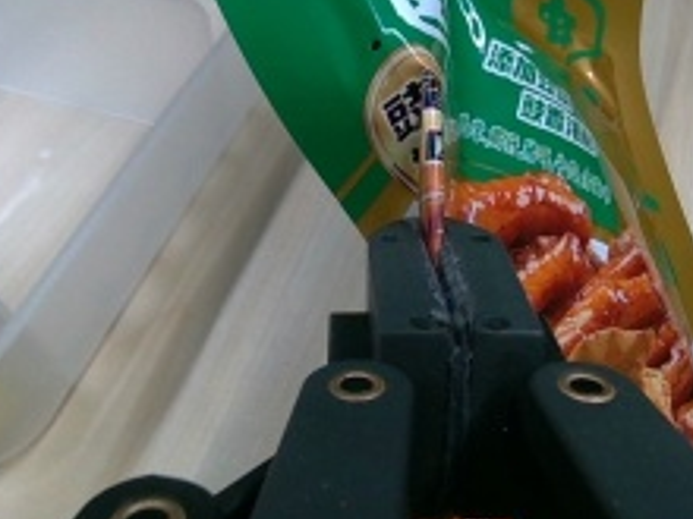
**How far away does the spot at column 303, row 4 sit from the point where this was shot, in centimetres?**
12.1

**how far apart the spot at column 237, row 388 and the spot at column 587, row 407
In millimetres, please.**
148

